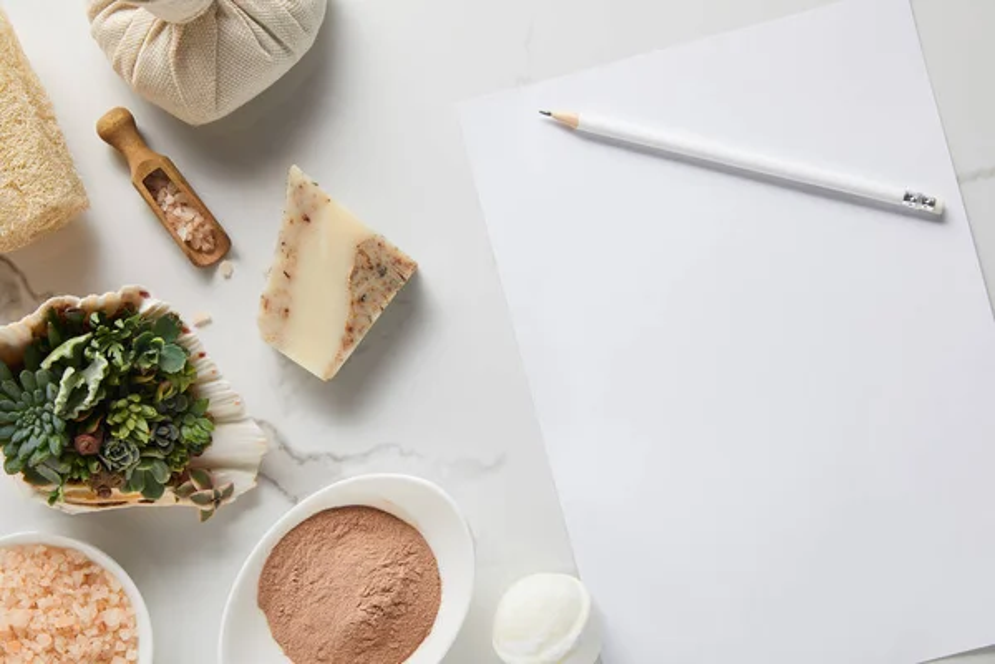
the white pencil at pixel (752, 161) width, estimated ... 8 millimetres
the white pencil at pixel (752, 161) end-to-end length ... 187 millimetres
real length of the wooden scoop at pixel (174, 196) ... 83 millimetres
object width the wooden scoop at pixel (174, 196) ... 20 millimetres
